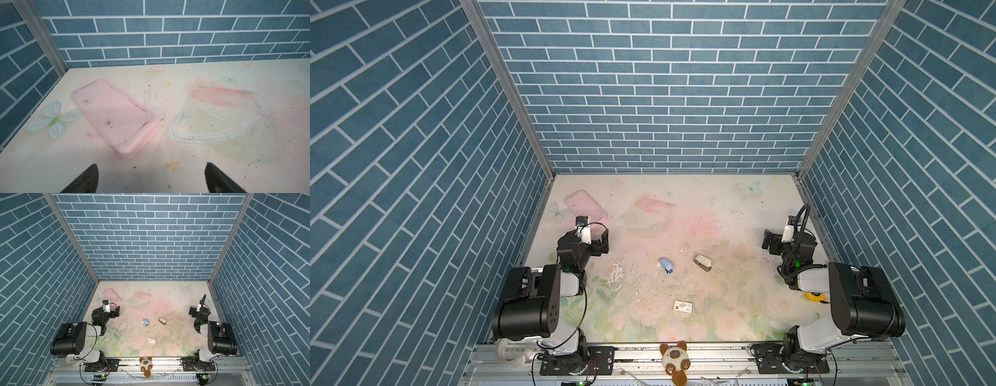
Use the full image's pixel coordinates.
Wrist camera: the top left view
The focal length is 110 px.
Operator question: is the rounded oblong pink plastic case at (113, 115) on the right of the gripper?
No.

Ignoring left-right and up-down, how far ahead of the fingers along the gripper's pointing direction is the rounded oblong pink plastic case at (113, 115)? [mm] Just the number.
115

